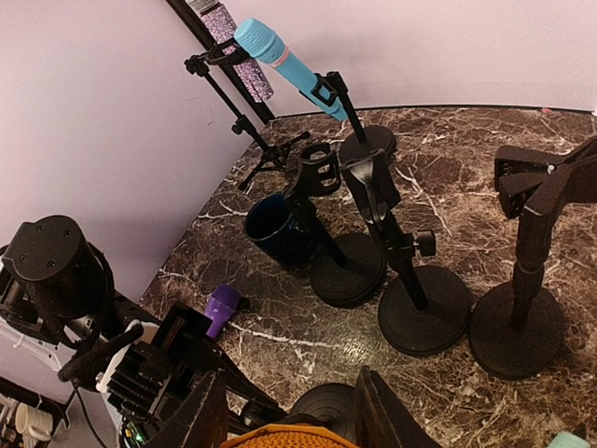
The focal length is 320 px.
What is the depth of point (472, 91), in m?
0.49
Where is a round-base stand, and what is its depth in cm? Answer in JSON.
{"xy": [417, 333], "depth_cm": 31.7}
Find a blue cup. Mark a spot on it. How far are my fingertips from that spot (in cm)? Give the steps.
Where the fingertips would meet: pixel (290, 387), depth ≈ 9.4 cm
Blue cup: pixel (274, 240), depth ≈ 44.3 cm
Forward = object depth - fingertip depth = 44.3 - 9.4 = 34.9 cm
Right of the fingertips ≈ -2.1 cm
Down from the fingertips ≈ -3.0 cm
Straight-line distance = √(forward² + right² + down²) = √(34.9² + (-2.1)² + (-3.0)²) = 35.1 cm
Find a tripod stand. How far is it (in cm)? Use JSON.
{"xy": [274, 154], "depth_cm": 62.4}
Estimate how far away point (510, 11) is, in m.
0.33
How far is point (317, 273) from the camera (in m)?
0.45
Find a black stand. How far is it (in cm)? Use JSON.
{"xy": [517, 321], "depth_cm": 23.8}
